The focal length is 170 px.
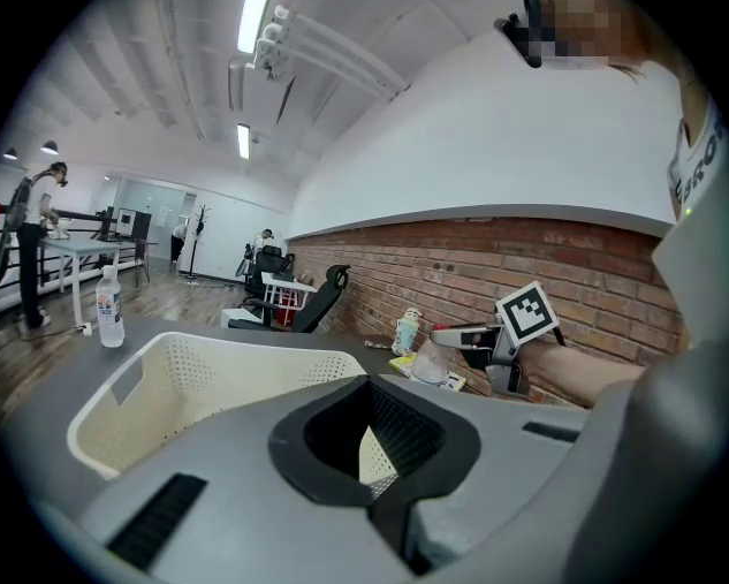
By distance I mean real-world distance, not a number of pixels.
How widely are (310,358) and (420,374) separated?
0.216 metres

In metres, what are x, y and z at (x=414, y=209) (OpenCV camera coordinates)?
(0.245, -0.410, 0.795)

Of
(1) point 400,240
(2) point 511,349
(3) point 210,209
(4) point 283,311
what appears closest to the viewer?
(2) point 511,349

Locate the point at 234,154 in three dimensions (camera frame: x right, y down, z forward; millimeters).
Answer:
(-3293, -3480, 3082)

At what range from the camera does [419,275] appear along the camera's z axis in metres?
0.887

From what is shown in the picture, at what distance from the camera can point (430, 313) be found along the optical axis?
0.801 m

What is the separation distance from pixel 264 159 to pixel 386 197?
440.5 cm

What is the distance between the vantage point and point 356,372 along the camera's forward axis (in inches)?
12.45

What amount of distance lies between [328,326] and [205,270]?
421.2cm

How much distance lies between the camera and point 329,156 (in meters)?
2.343

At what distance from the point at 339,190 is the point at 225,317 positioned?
76.28 inches

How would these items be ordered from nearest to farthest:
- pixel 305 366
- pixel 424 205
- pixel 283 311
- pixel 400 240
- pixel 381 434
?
pixel 381 434 → pixel 305 366 → pixel 424 205 → pixel 400 240 → pixel 283 311

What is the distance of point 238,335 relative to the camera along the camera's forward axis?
519 mm

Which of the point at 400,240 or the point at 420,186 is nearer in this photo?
the point at 420,186

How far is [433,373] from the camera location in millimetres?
287

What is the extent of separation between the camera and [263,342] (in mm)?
536

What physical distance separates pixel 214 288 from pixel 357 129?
157.97 inches

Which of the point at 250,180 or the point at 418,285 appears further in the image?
the point at 250,180

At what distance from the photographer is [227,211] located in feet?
11.303

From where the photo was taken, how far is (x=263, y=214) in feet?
13.009

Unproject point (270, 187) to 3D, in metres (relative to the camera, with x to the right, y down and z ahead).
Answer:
(-2.488, -2.770, 3.846)

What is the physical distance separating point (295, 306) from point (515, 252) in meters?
1.922

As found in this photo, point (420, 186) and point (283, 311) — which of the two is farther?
point (283, 311)
